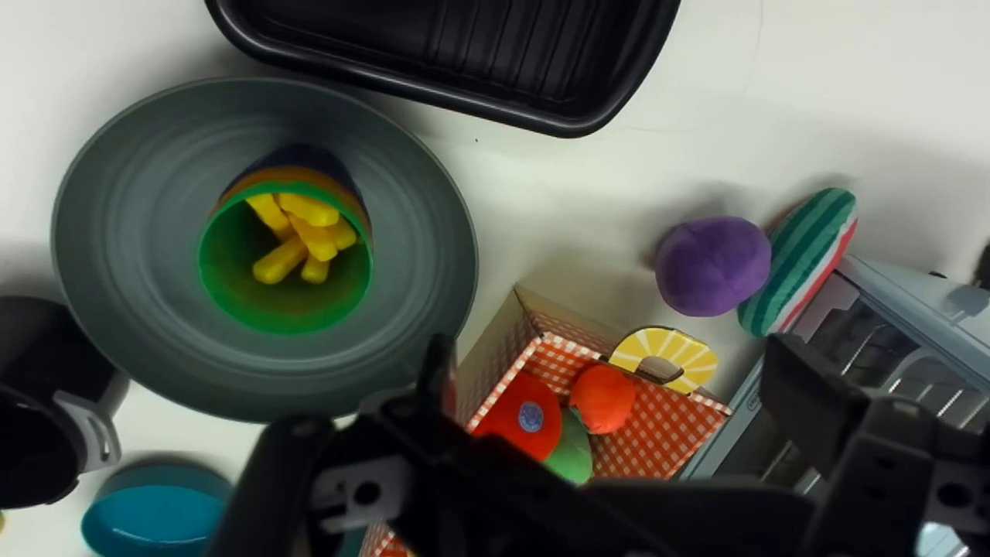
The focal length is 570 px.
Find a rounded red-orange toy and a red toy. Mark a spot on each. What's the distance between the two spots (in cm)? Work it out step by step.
Rounded red-orange toy: at (604, 399), depth: about 45.5 cm
Red toy: at (527, 418), depth: about 41.4 cm
Gap in the image plane: about 6.4 cm
Depth gap = 45.5 - 41.4 = 4.1 cm
Distance = sqrt(gap in the image plane^2 + depth gap^2) = sqrt(6.4^2 + 4.1^2) = 7.6 cm
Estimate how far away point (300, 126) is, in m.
0.342
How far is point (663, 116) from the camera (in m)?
0.389
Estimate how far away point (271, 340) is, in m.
0.419
